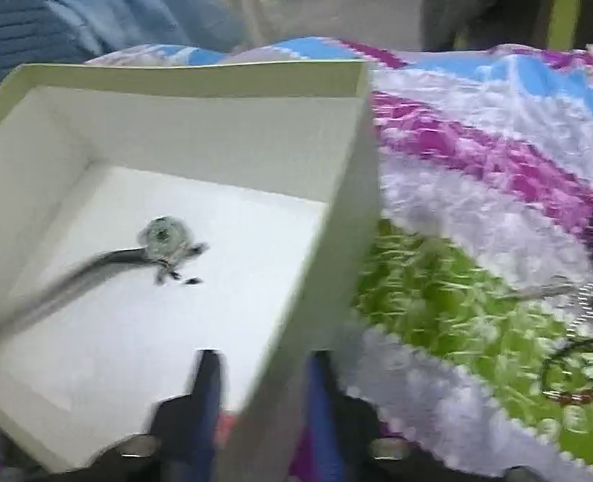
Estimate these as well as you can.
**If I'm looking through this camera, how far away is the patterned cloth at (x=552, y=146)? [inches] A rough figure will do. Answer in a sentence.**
In this image, the depth of the patterned cloth at (x=552, y=146) is roughly 10 inches.

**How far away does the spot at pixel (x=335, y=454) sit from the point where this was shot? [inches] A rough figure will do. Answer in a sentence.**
In this image, the depth of the spot at pixel (x=335, y=454) is roughly 3 inches.

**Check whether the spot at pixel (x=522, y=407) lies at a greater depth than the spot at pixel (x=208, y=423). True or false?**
True

